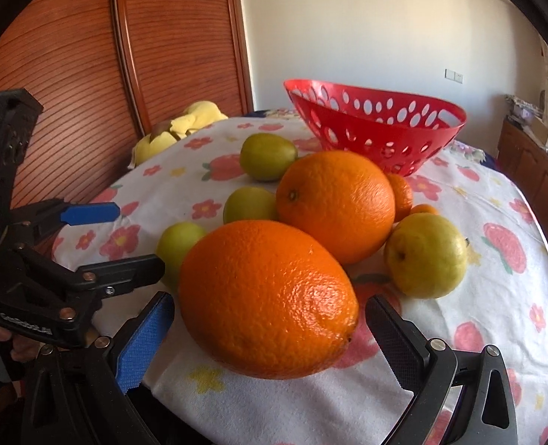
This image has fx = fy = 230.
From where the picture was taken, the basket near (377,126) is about 7 in away.
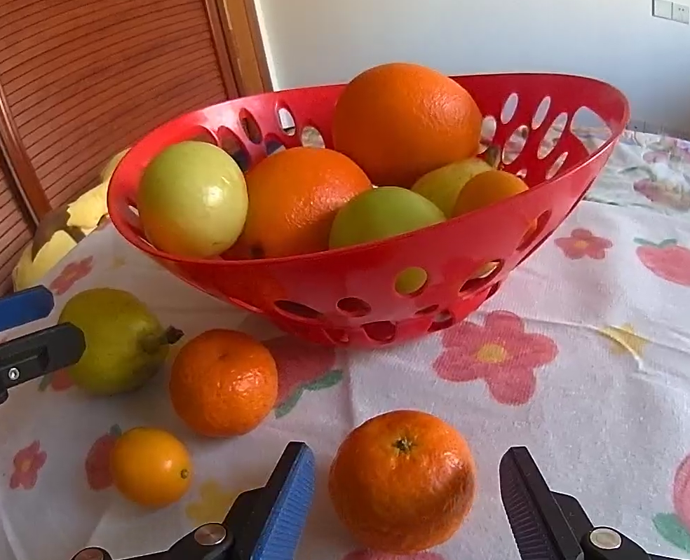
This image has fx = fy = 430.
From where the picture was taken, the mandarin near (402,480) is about 4 in away.
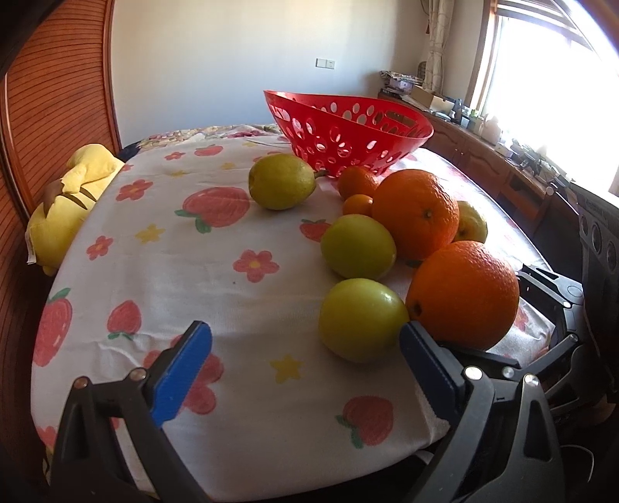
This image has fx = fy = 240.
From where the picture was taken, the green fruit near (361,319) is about 5 in away.
